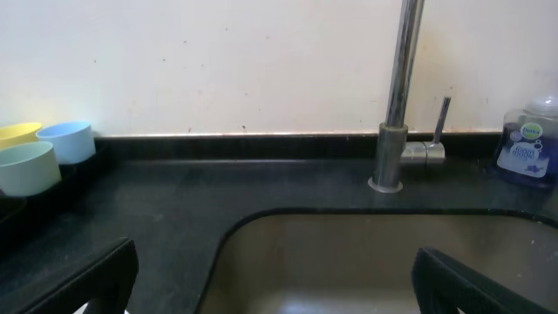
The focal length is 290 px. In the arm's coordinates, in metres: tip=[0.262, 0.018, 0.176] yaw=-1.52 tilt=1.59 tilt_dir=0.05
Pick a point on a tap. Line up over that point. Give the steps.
Tap: at (397, 104)
Spot straight below the gripper: below the image
Offset right in the image: about 0.145 m
Offset up in the image: about 0.284 m
Image right, in the arm's axes = (cos(yaw), sin(yaw)) = (cos(-1.52), sin(-1.52)) = (0.051, -0.999)
Image up, in the arm's axes = (-sin(yaw), cos(yaw)) = (0.999, 0.051)
Move = offset right * image right + offset up * image up = 0.145 * (0.051, -0.999) + 0.284 * (0.999, 0.051) = (0.291, -0.130) m
New position = tip + move = (0.262, 0.018) + (0.291, -0.130) = (0.553, -0.112) m
Distance to move = sqrt(0.291^2 + (-0.130)^2) = 0.319 m
Lined up before moving (within 0.02 m)? 0.319 >= 0.02, so no
